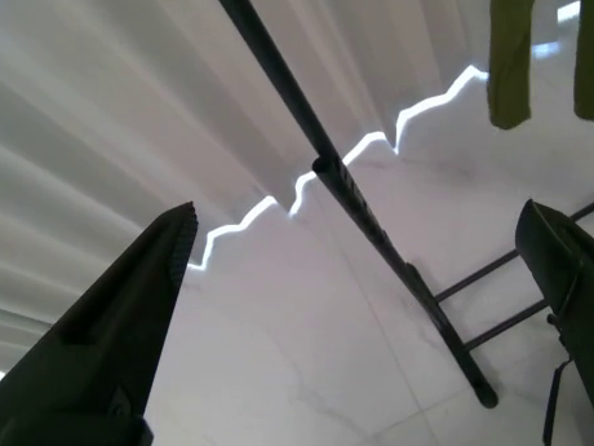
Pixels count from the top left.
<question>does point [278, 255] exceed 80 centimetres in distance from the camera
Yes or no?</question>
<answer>yes</answer>
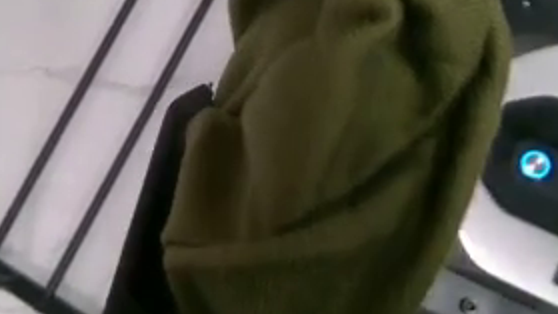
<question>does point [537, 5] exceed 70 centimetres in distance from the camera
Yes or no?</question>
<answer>no</answer>
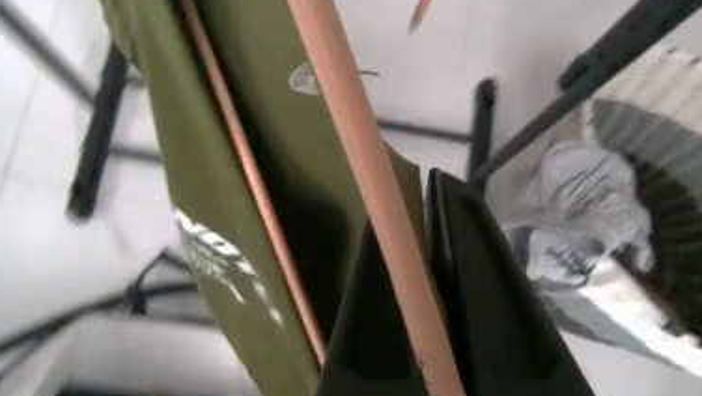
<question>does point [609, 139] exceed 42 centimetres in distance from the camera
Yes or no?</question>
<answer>yes</answer>
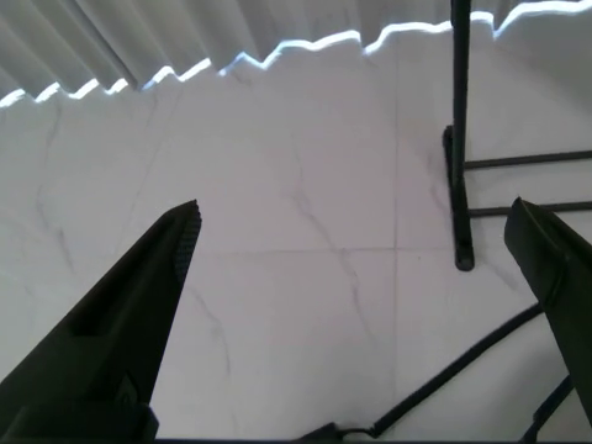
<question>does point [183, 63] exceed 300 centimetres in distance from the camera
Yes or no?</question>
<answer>no</answer>
